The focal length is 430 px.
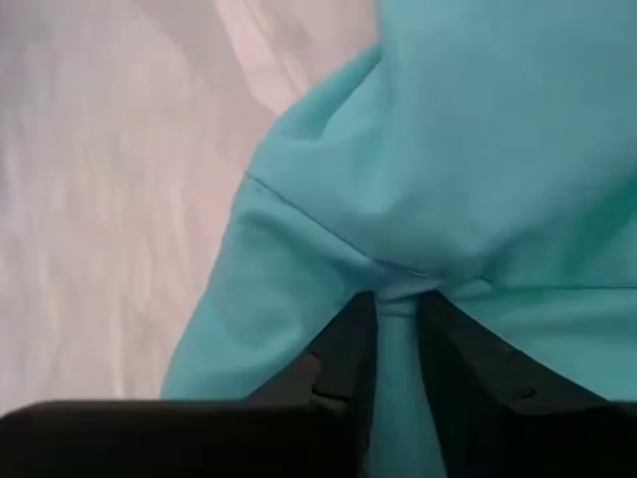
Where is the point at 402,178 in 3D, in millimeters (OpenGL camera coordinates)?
(21, 15, -106)

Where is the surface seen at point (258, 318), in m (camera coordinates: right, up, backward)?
(-0.014, -0.019, -0.103)

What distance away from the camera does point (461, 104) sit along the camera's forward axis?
11.1 cm

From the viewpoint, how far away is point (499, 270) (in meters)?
0.11

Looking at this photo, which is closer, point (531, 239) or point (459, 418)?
point (459, 418)

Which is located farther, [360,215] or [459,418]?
[360,215]

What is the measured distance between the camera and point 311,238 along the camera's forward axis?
4.15 inches

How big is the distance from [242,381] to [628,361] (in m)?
0.09

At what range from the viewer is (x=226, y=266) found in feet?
0.35

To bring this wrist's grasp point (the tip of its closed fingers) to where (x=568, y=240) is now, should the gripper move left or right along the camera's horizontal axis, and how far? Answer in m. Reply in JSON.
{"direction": "right", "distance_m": 0.045}

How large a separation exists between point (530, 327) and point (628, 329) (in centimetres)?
2.4

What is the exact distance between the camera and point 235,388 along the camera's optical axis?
0.325ft

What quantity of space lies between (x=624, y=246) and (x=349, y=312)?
2.97 inches

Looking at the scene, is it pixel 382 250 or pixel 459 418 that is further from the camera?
pixel 382 250

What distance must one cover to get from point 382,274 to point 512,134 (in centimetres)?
5.1

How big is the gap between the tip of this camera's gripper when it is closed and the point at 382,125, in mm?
49

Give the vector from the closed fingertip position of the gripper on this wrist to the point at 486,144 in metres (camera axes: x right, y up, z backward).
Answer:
(0.024, 0.044, -0.001)

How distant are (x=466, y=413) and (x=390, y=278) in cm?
4.1

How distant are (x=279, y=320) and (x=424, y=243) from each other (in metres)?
0.04

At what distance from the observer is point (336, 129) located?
11.3cm

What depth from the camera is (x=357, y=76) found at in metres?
0.12

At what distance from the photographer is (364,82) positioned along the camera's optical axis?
0.12m

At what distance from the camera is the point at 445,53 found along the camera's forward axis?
113 millimetres

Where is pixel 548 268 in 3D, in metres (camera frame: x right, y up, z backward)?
(0.059, -0.008, -0.105)
